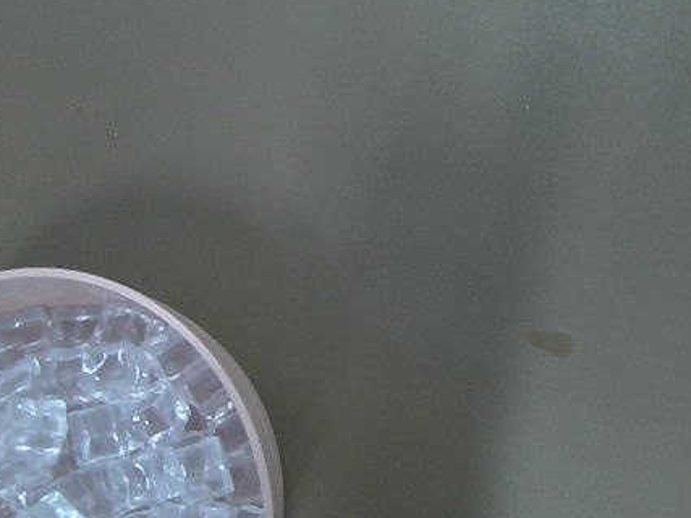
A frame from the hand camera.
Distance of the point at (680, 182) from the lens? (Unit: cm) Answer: approximately 34.6cm
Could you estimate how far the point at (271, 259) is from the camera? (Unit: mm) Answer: approximately 391mm
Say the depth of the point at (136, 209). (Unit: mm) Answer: approximately 409mm
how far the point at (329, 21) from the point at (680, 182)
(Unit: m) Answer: approximately 0.193m
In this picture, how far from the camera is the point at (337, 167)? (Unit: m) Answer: approximately 0.385m
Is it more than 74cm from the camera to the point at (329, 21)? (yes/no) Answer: no
